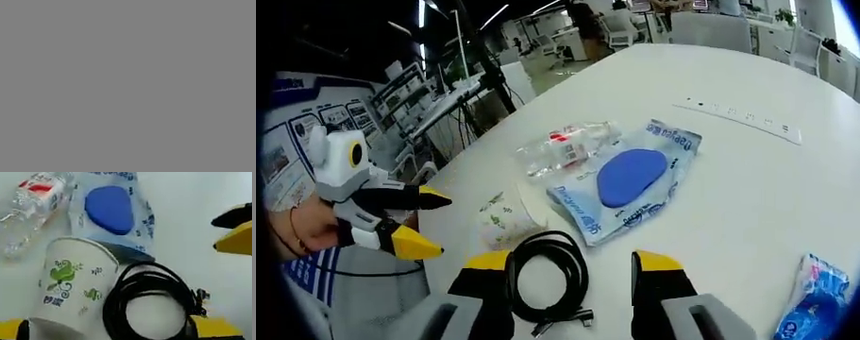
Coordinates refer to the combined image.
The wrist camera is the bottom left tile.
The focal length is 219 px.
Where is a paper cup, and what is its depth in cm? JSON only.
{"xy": [71, 289], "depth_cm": 17.0}
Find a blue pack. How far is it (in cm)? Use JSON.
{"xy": [113, 208], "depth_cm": 33.3}
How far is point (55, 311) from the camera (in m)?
0.16
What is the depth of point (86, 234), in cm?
27.9
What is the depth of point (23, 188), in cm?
25.5
